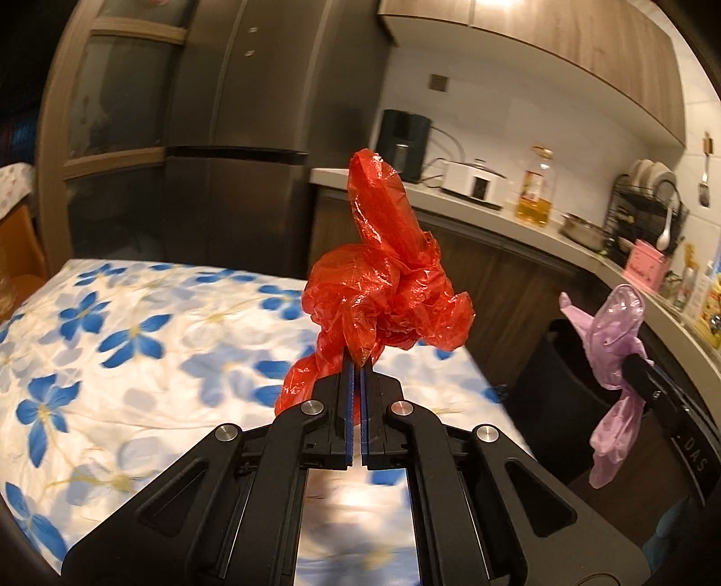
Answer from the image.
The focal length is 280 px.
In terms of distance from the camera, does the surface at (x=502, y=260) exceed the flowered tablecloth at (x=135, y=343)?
yes

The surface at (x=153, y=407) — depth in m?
I'd say 0.176 m.

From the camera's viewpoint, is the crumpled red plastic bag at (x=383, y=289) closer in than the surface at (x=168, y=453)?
yes

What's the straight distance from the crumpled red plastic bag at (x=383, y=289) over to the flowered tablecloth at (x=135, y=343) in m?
Roughly 0.288 m in a straight line.

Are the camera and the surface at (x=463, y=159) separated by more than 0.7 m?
yes

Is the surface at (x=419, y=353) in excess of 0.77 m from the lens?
no

